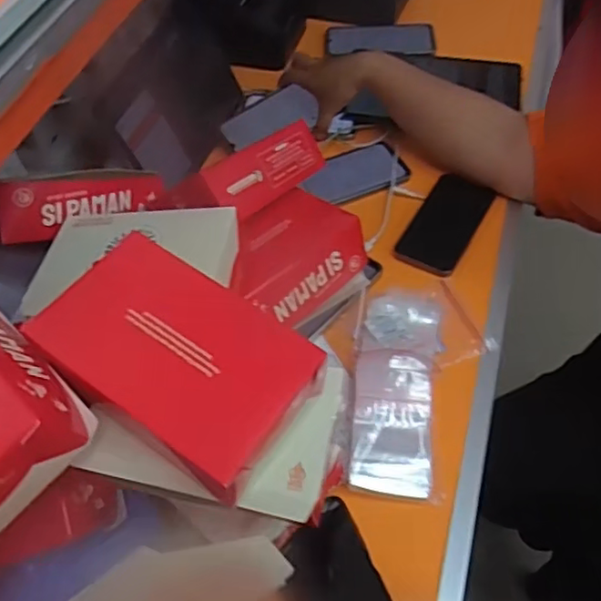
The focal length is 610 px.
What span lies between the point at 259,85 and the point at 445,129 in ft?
0.955

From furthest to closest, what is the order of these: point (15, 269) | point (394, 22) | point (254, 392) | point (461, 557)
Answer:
point (394, 22)
point (15, 269)
point (461, 557)
point (254, 392)

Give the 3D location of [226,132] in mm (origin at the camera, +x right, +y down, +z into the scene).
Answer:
(-99, -224, 820)

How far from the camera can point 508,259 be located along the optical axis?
2.278 feet

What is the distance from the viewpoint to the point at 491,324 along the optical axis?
2.134 ft

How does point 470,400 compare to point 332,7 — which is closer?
point 470,400

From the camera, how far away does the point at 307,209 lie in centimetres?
66.1

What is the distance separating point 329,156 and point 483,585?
2.812 ft

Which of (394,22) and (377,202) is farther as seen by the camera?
(394,22)

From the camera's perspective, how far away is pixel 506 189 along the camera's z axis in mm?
735

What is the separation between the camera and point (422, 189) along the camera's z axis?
2.465 feet

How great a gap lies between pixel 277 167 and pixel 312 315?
0.161 meters

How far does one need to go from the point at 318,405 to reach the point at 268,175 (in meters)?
0.281

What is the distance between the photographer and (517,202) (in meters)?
0.738

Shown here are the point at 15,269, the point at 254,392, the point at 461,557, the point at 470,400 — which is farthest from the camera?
the point at 15,269

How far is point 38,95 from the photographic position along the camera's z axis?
46.4cm

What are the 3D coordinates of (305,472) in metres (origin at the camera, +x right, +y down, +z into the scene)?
(0.004, 0.121, 0.432)

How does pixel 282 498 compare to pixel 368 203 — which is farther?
pixel 368 203

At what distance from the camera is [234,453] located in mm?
376

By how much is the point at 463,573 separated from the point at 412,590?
0.045 m

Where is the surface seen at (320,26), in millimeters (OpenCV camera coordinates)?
(33, -436, 980)

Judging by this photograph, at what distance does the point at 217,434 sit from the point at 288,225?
303 millimetres

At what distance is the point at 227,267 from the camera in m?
0.539
